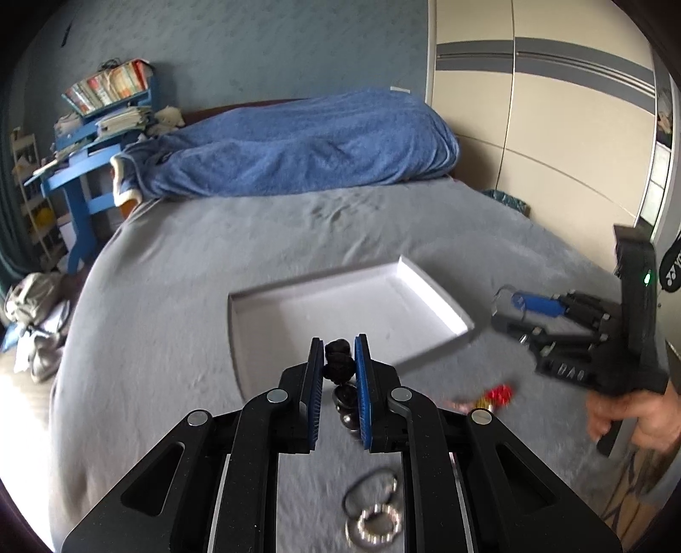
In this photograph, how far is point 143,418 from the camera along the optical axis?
0.213m

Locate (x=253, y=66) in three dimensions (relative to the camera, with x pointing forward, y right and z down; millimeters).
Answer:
(1131, -535, -1306)

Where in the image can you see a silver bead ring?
[377,525]

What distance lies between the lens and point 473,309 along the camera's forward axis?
385 mm

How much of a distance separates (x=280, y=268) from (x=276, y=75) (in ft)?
4.871

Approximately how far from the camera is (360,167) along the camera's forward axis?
2.974ft

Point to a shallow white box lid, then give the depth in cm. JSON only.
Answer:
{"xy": [430, 294], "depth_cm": 38.9}

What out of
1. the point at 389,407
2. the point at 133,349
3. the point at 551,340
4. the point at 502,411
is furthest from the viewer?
the point at 133,349

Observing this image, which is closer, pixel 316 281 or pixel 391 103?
pixel 316 281

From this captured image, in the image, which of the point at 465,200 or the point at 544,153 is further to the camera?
the point at 544,153

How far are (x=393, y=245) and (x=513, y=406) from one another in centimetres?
39.6

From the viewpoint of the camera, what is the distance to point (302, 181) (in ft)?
2.884

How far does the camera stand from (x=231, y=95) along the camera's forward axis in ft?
3.930

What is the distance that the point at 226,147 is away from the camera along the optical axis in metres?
0.820

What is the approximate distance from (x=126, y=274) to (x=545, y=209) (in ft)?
5.623

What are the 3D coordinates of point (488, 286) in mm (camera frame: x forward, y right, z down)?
(435, 276, 10)

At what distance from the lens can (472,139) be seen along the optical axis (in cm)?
139.1

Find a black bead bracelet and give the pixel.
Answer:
[341, 366]

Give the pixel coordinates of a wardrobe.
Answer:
[553,141]

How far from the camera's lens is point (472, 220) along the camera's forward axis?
2.240 ft

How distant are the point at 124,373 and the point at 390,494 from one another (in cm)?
36.0
